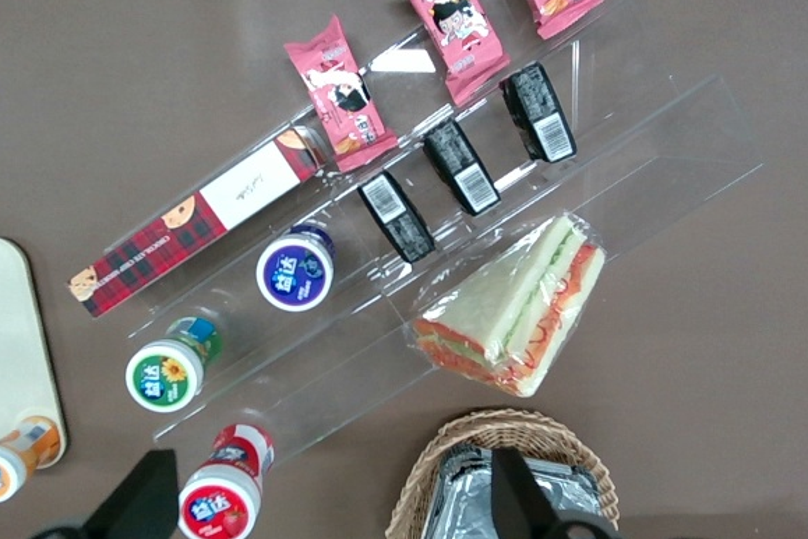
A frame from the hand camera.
(1) Suppose the image is rotated 180 degrees. Which of the sandwich or the small black packet at (529, 94) would end up nearer the top edge?
Solution: the sandwich
(2) Swiping the sandwich away from the gripper: right or left, from the camera's view?
Solution: right
(3) If the gripper must move away from the sandwich, should it shift right or left in this view?
Solution: left
(4) With y measured upward from the image's bottom edge, is the y of the small black packet at (529, 94) greater than the y of the sandwich?
Solution: yes
